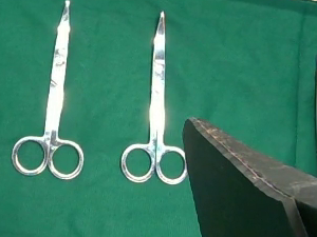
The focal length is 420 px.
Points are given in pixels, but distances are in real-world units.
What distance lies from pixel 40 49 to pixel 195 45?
12.6 cm

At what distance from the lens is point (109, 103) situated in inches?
12.69

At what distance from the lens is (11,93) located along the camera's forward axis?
11.80 inches

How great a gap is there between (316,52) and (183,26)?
4.81 inches

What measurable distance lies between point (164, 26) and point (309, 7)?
0.445 feet

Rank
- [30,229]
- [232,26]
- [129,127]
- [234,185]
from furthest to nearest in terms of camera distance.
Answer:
1. [232,26]
2. [129,127]
3. [30,229]
4. [234,185]

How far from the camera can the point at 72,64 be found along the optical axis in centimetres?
31.6

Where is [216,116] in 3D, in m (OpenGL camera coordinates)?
(0.045, 0.002, -0.349)

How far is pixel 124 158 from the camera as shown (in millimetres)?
322

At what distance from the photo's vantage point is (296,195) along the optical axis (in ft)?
0.280

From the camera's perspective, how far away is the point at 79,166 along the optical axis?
0.310 meters

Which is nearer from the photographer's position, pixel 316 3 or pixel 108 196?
pixel 108 196

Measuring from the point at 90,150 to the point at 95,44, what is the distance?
83 mm

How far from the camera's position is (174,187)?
1.093 ft

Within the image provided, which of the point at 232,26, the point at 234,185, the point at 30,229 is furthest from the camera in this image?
the point at 232,26

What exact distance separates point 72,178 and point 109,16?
0.431 feet

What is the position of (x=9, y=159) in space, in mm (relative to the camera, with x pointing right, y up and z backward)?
(-109, -31, -296)

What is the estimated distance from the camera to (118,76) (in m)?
0.327

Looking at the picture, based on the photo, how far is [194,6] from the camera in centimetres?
35.2

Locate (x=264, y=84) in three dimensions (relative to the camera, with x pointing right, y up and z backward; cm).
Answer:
(8.7, 2.9, -36.5)

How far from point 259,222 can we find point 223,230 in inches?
0.95
